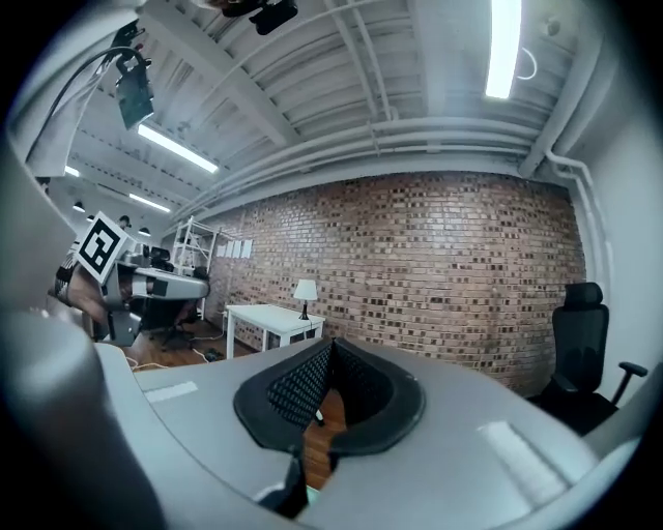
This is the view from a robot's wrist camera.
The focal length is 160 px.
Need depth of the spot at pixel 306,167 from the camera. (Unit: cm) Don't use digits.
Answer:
one hundred eighty-four centimetres
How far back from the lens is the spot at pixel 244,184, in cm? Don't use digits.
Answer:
two hundred thirty-four centimetres
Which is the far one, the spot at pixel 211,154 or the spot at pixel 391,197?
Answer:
the spot at pixel 211,154
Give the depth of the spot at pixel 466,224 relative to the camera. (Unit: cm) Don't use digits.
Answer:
one hundred twenty-one centimetres
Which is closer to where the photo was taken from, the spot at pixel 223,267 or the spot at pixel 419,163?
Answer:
the spot at pixel 419,163
